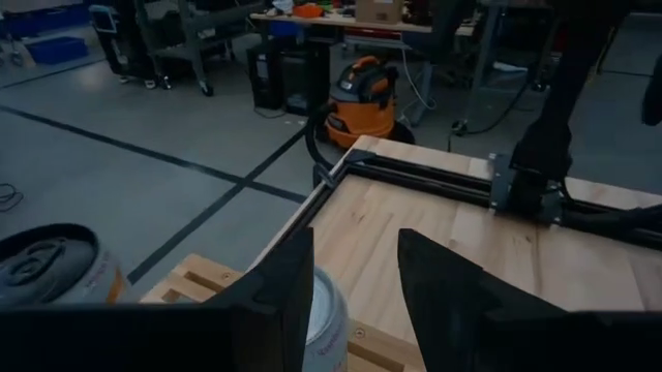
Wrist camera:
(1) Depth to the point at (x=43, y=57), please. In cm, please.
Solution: That's 421.6 centimetres.
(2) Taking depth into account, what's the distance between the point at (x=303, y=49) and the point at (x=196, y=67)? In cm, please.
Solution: That's roughly 123.1 centimetres.
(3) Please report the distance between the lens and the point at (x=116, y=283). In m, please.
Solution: Its depth is about 0.156 metres.
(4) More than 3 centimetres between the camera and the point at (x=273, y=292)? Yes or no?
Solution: Yes.
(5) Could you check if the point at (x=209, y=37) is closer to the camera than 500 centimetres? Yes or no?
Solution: Yes.
